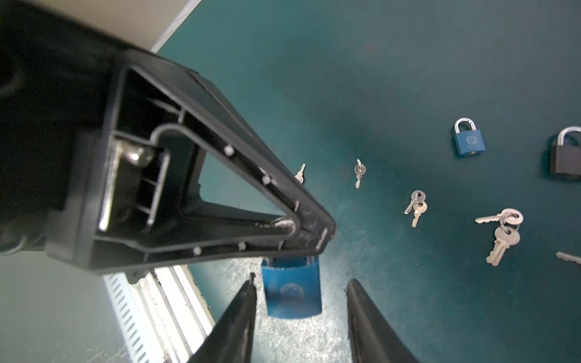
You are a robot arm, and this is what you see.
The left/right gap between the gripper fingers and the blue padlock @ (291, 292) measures 3 mm left.
